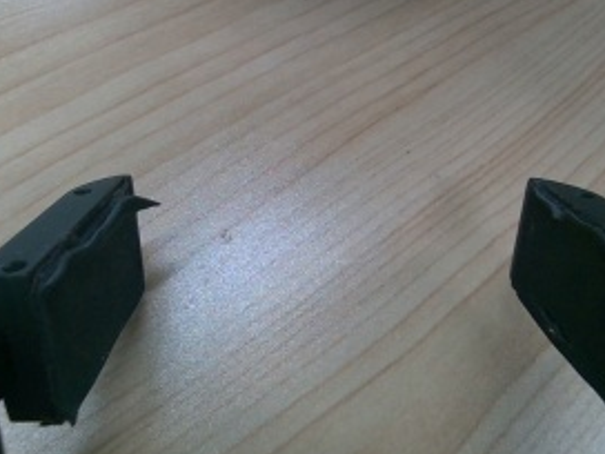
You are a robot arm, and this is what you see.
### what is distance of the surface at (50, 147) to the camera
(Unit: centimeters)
Around 11.6 cm.

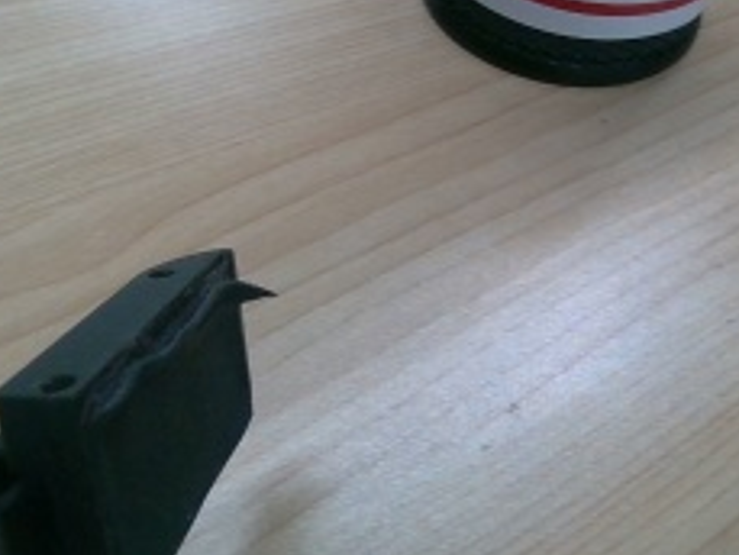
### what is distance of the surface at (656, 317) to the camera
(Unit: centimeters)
Around 14.3 cm.

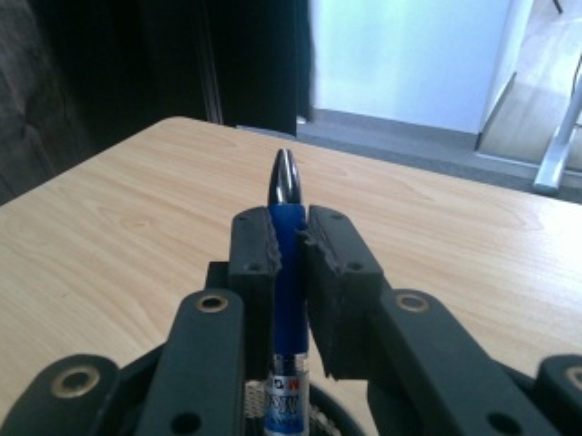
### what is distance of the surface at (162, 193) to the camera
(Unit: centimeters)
Around 39.5 cm.

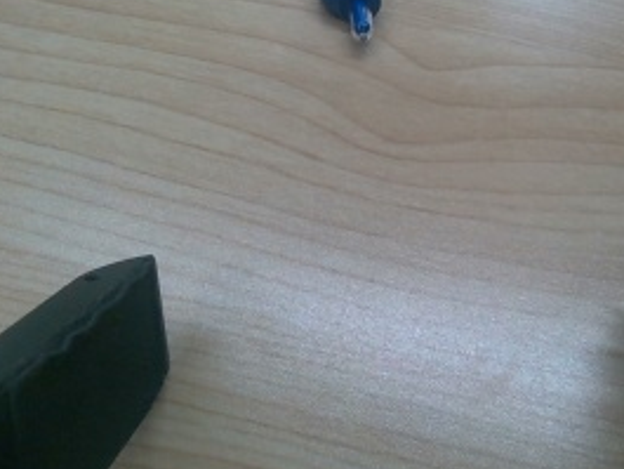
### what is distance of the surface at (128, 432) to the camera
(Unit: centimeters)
Around 7.7 cm.

